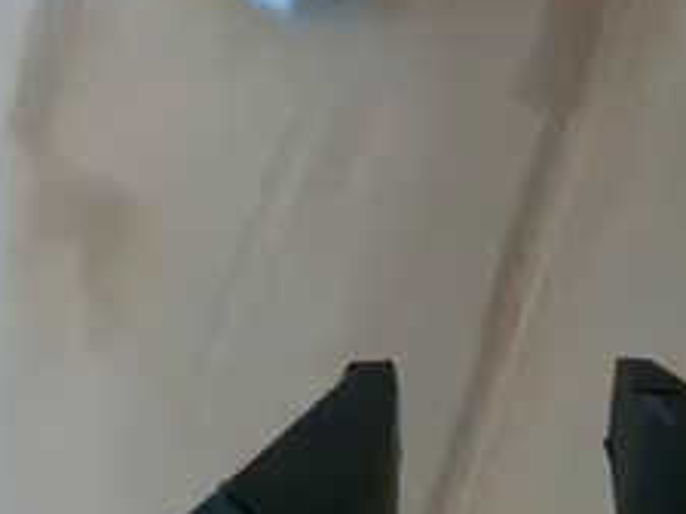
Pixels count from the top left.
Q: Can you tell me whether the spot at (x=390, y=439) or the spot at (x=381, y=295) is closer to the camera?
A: The spot at (x=390, y=439), I think.
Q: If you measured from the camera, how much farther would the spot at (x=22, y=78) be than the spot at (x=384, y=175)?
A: 2.9 cm, approximately.
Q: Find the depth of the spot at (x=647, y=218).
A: It's 17.7 cm away.
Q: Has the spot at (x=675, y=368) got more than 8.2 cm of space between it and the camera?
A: yes
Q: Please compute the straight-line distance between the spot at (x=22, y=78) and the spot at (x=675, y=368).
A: Just about 15.2 cm.
